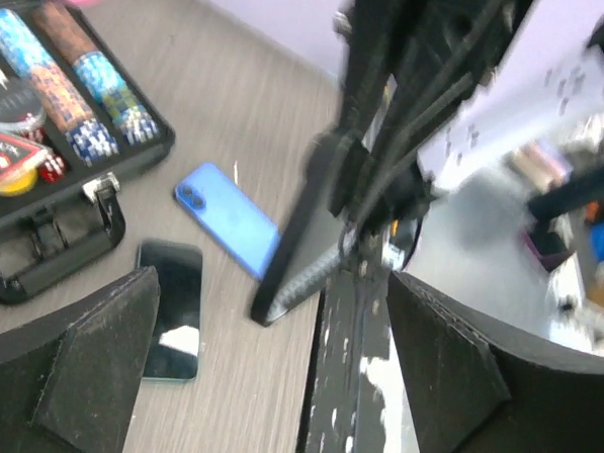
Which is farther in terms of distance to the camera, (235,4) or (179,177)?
(235,4)

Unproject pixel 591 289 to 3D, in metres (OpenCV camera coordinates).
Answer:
(0.605, 0.132, 0.945)

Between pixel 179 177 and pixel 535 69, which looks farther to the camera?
pixel 535 69

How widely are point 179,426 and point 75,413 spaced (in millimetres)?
367

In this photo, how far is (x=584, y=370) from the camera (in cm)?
6.1

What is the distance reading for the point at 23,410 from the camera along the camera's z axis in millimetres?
69

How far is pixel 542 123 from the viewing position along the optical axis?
447 millimetres

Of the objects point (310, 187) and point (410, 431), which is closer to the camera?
point (310, 187)

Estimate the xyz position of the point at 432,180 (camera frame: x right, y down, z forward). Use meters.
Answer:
(0.153, -0.054, 0.524)

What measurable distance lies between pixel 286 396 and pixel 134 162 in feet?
0.989

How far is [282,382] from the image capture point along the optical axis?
0.487 meters

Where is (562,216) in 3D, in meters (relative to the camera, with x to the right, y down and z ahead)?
(0.510, -0.019, 0.884)

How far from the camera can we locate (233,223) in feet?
1.741

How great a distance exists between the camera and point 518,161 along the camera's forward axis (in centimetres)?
95.9

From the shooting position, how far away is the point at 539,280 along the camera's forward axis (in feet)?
2.757

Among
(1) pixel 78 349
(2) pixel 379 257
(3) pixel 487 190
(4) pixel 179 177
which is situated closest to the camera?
(1) pixel 78 349

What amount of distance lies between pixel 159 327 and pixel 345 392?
23.6cm

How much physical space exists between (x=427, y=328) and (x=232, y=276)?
41.4 centimetres

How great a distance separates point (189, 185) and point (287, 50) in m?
0.355

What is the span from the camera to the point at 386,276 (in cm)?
63.5

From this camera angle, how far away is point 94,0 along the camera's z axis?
56.1 centimetres

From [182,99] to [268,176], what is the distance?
0.154 m

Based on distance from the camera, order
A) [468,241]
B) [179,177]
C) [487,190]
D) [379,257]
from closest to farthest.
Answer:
[179,177], [379,257], [468,241], [487,190]
